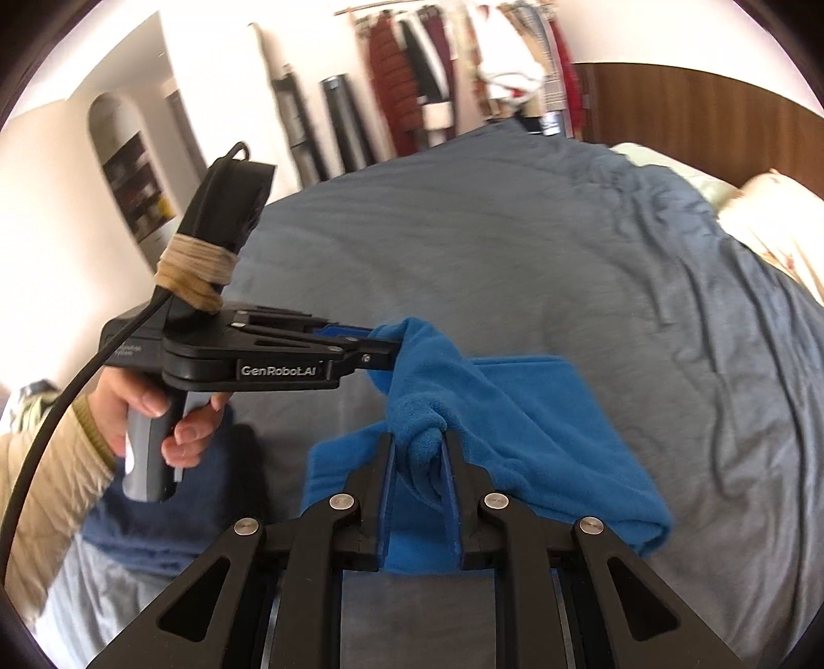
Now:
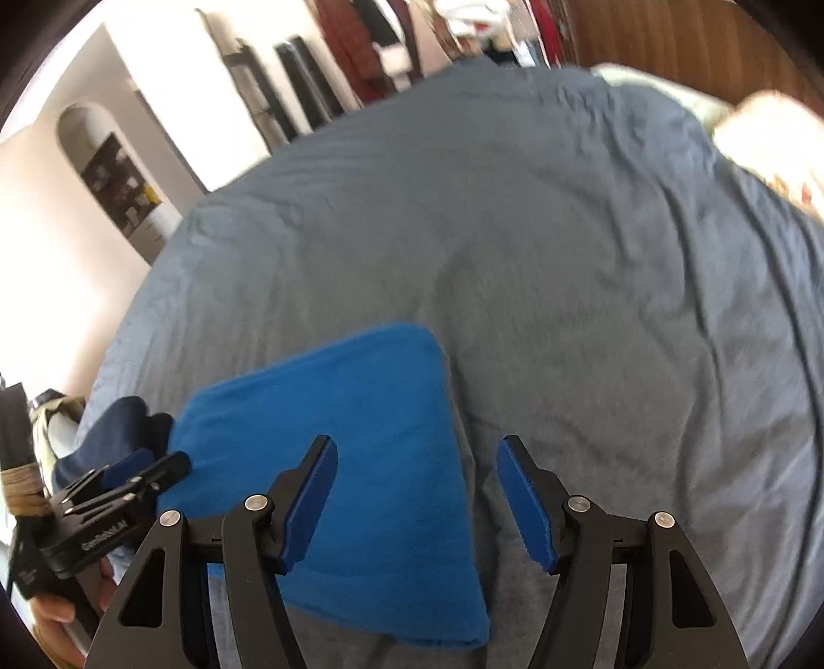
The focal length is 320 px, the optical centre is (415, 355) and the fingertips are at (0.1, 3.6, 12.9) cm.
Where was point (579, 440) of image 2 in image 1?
[650, 440]
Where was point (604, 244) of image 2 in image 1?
[645, 310]
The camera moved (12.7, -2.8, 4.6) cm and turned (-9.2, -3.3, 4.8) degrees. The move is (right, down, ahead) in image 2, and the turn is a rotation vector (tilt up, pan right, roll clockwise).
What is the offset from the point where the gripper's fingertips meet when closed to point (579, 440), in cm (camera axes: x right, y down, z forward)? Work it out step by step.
Same point in image 1: (650, 440)
Lens distortion: too large to triangulate
Depth by eye ≈ 16.9 cm
Right of the camera ≈ 9.8 cm
Down from the camera ≈ 5.2 cm
From the fingertips = (right, down, depth) - fingertips = (9.8, 5.2, 16.9) - (0.1, 3.6, 12.9) = (9.7, 1.6, 4.0) cm
If I closed now, would that point be between the fingertips? no
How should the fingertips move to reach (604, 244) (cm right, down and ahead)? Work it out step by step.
Same point in image 1: (645, 310)
Lens distortion: too large to triangulate
Depth by eye ≈ 25.0 cm
Right of the camera ≈ 17.8 cm
Down from the camera ≈ -10.5 cm
From the fingertips = (right, down, depth) - fingertips = (17.8, -10.5, 25.0) - (0.1, 3.6, 12.9) = (17.7, -14.1, 12.1) cm
If I closed now, would that point be between the fingertips? no
